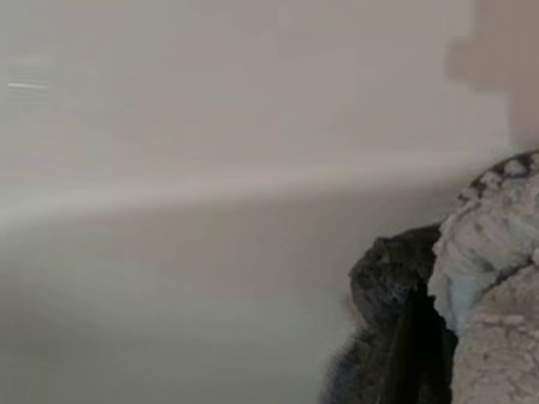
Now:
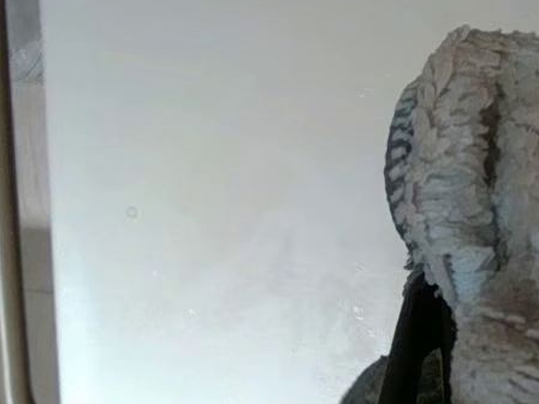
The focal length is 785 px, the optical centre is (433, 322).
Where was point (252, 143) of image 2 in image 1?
out of view
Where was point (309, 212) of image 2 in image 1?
out of view
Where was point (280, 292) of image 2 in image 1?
out of view
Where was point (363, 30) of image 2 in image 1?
out of view
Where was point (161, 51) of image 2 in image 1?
out of view
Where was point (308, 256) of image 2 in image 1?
out of view
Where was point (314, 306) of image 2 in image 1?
out of view
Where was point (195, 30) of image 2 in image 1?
out of view
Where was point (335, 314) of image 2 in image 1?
out of view
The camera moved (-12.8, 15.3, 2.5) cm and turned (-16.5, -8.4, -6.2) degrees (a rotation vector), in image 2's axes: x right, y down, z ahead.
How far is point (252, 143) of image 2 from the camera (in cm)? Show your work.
Match in image 1: out of view, so can't triangulate
Estimated depth: about 23.9 cm
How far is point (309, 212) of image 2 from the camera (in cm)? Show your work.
Match in image 1: out of view, so can't triangulate
Estimated depth: about 23.7 cm
